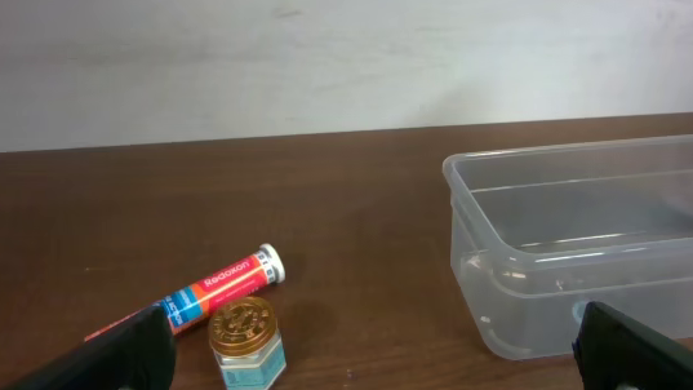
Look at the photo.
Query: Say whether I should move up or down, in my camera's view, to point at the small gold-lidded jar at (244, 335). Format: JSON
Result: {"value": "down"}
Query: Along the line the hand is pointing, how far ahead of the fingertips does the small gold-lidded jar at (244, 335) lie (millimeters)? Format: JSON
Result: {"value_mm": 117}
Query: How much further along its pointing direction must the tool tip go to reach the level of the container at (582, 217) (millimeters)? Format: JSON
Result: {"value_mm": 251}
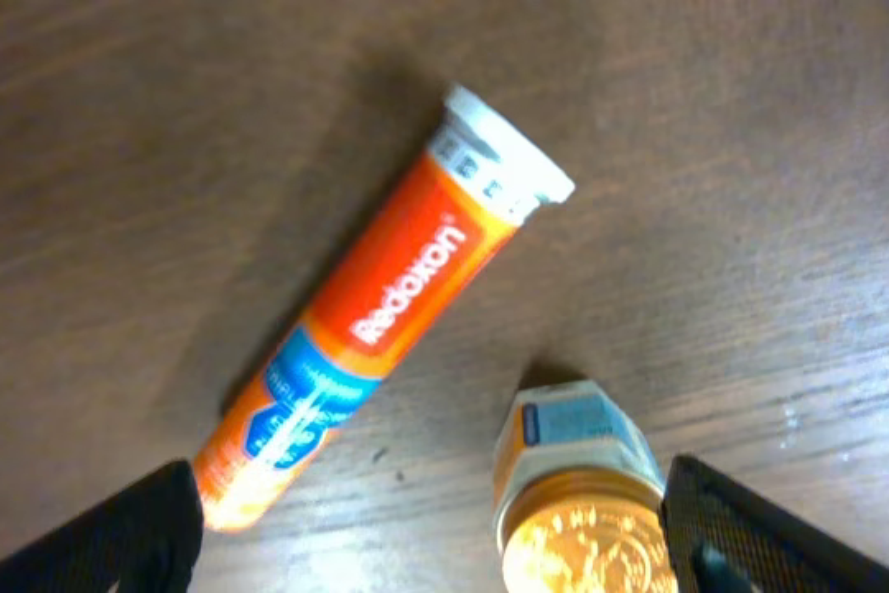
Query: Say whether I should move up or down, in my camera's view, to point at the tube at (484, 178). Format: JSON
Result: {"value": "up"}
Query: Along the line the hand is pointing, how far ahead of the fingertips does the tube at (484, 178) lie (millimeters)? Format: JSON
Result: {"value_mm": 41}
